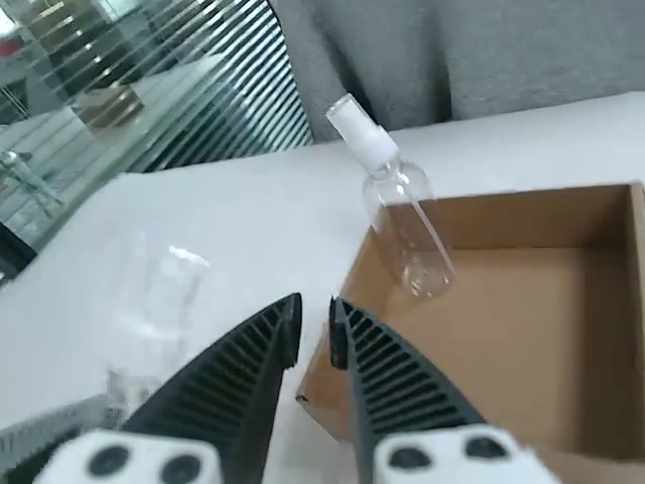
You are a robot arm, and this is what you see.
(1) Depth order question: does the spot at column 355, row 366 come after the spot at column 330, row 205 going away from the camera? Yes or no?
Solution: no
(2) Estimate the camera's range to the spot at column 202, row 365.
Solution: approximately 4.0 inches
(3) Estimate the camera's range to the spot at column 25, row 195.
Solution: approximately 28.3 inches
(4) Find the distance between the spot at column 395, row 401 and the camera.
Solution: approximately 3.6 inches
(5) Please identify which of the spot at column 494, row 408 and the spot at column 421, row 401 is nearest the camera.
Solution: the spot at column 421, row 401
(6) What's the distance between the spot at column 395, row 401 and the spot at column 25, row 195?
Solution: approximately 31.7 inches
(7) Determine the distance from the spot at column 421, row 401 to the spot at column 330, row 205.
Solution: approximately 16.6 inches
